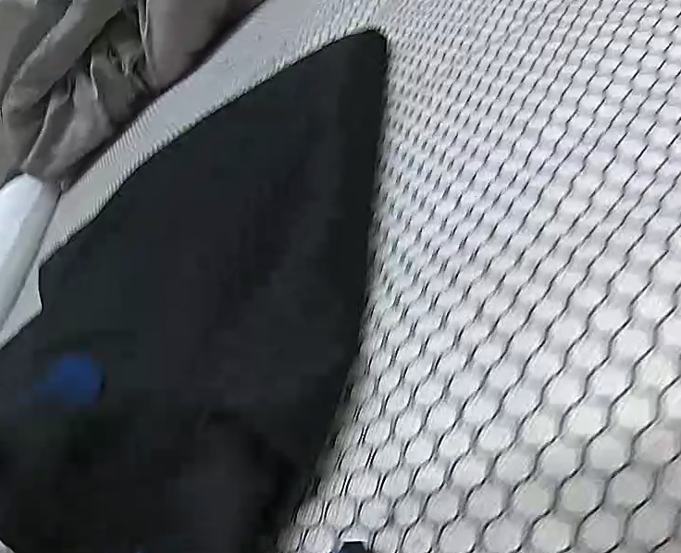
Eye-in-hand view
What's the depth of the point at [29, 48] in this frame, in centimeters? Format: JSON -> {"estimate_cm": 71.6}
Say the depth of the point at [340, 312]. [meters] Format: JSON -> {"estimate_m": 0.197}
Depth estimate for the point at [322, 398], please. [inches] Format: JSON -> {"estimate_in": 7.0}
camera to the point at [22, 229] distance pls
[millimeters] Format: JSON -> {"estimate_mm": 964}
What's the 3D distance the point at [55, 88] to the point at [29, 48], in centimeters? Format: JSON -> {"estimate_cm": 8.2}
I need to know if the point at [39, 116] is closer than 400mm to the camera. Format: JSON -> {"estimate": false}
